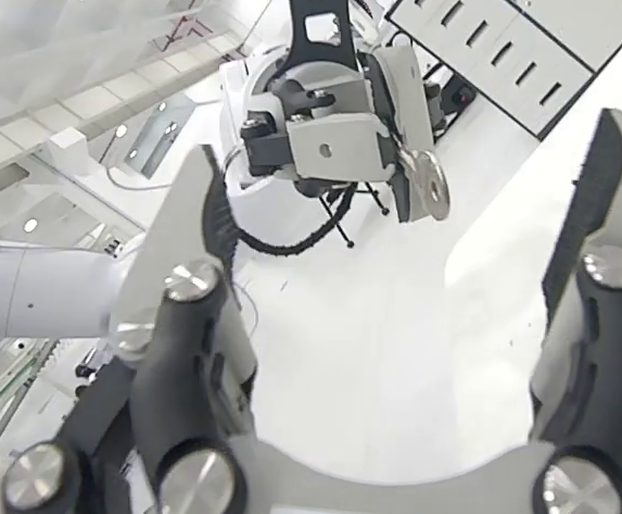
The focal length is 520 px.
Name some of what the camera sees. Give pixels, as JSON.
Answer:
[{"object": "key", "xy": [430, 188]}]

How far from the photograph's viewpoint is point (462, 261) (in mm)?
545

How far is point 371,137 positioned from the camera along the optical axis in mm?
160

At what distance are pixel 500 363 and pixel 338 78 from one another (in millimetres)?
259

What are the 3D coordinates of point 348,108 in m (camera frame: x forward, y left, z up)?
(0.219, -0.019, 0.065)

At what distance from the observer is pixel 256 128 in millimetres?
207

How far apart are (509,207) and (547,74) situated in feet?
5.058

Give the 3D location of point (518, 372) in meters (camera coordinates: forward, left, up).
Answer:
(0.364, -0.146, -0.079)

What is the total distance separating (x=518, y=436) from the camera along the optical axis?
13.11 inches

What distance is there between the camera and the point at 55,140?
523.9cm

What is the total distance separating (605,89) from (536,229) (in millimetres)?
151

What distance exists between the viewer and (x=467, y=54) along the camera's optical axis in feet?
5.734

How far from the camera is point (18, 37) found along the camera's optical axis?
14.764ft

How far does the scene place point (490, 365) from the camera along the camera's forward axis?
40.4cm
